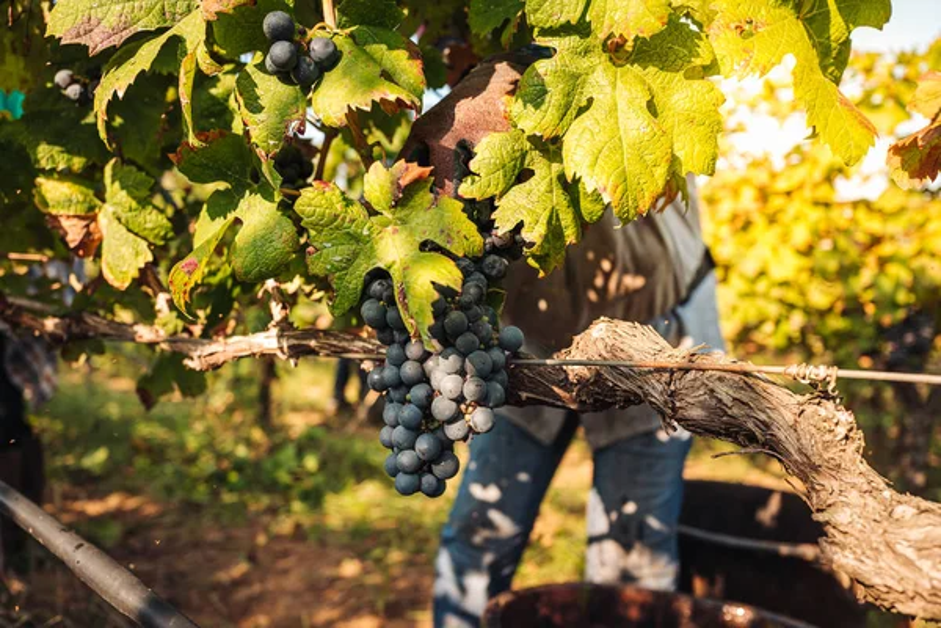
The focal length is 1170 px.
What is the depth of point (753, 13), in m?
0.68
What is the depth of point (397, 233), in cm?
68.2
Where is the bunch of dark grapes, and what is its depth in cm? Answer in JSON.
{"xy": [438, 377], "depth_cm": 67.6}
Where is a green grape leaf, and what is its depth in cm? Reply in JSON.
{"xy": [388, 242], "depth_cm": 68.0}
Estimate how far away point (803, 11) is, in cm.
69.8
